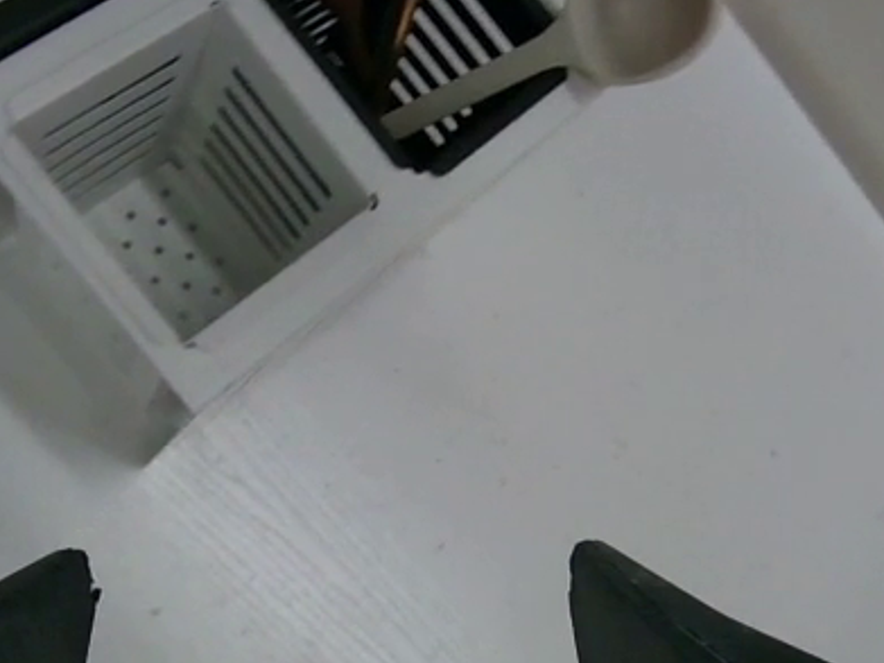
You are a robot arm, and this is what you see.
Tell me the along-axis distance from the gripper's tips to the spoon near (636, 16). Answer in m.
0.208m
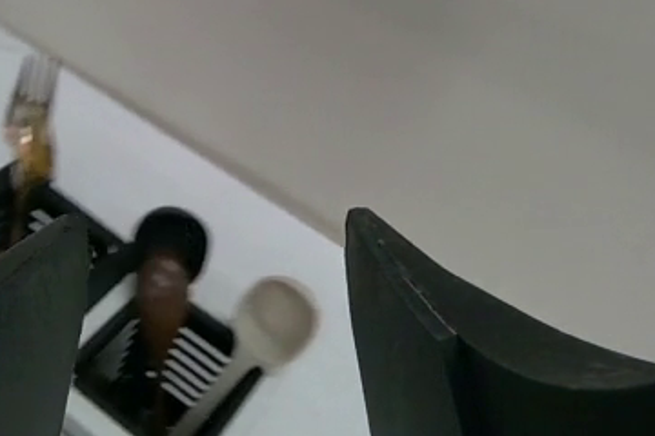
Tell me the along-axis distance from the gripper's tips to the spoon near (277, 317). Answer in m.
0.097m
